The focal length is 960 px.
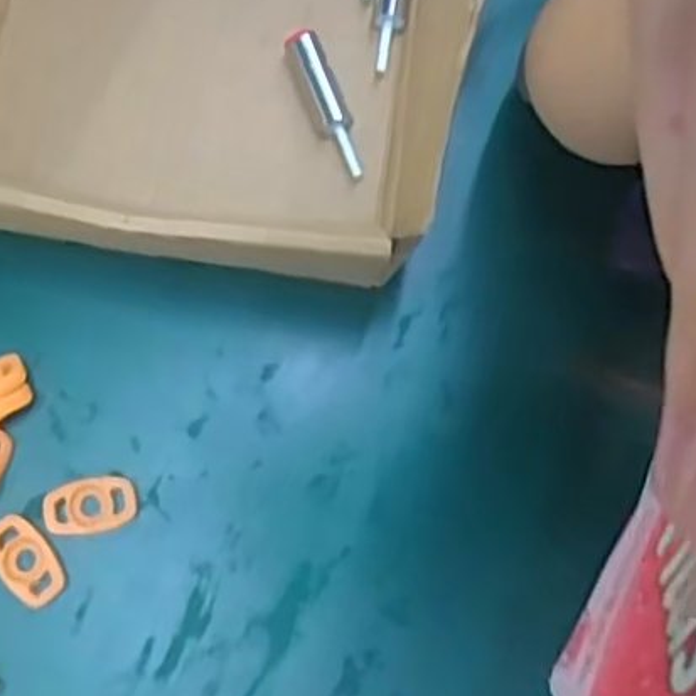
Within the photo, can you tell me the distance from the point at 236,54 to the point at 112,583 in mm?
215

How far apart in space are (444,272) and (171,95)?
0.437 ft

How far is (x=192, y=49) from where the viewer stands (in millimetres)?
389

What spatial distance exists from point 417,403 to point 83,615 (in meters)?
0.140

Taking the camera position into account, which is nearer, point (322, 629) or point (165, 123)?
point (322, 629)

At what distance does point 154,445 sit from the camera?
352mm

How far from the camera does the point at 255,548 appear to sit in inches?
13.76

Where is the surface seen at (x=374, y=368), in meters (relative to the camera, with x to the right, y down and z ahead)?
(0.009, 0.007, 0.365)

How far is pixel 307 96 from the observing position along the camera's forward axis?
381mm

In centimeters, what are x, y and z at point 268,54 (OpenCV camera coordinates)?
(-3.3, -12.3, 39.0)

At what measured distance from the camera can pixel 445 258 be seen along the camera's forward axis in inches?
14.81

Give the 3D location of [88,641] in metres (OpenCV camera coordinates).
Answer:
(-0.090, 0.100, 0.336)

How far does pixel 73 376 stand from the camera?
0.355 metres

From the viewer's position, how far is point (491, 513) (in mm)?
359

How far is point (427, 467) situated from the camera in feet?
1.183

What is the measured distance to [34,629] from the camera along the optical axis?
33.5cm

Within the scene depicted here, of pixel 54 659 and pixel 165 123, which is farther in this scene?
pixel 165 123

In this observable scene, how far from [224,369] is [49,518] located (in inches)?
3.22

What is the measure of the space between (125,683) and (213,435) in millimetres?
87

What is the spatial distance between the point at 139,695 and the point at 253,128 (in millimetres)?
215
